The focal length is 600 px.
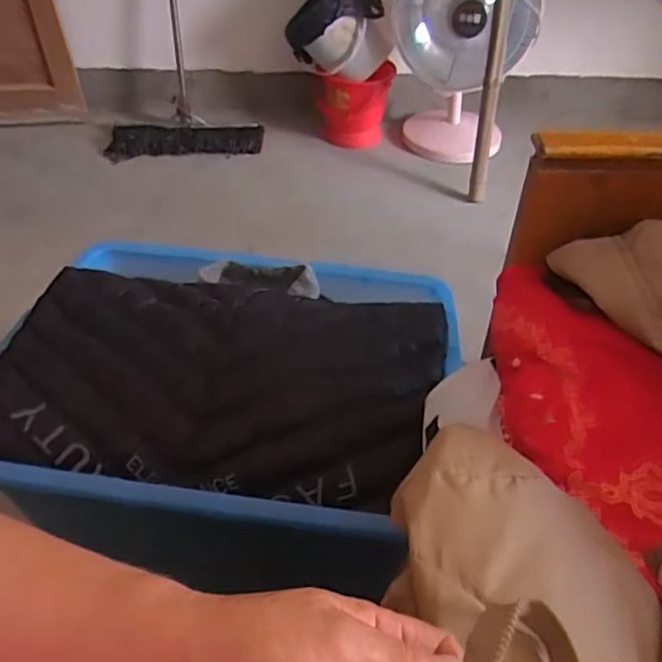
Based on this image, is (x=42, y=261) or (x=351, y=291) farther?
(x=42, y=261)

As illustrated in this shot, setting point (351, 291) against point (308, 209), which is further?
point (308, 209)

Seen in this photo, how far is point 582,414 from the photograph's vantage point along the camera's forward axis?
482 mm

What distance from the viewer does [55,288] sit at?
0.87 meters

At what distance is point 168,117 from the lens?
2028 mm

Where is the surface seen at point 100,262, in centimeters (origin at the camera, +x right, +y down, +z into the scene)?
(-37.5, -11.1, 99.8)

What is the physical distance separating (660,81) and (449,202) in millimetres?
951

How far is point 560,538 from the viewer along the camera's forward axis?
1.113 feet

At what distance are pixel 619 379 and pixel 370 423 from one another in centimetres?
32.7

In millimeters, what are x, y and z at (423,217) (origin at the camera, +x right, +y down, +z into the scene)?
(269, -329, 1751)

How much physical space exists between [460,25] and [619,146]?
1287 mm

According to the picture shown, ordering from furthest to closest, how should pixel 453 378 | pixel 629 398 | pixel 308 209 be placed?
pixel 308 209
pixel 453 378
pixel 629 398

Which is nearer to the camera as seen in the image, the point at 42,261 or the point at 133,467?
the point at 133,467

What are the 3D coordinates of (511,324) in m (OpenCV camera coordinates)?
(0.165, -0.006, 0.543)

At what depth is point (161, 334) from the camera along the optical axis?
2.576 feet

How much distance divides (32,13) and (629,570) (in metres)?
2.14

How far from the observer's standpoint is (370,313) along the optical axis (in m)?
0.85

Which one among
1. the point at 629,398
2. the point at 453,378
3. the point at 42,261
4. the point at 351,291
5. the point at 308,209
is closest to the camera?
the point at 629,398

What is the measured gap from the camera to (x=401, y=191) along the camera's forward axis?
1.89 m

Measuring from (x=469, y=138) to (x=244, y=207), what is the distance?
2.505 ft

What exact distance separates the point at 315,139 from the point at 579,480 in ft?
5.91

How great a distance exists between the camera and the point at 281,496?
2.193ft

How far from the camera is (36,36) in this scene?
1891 millimetres
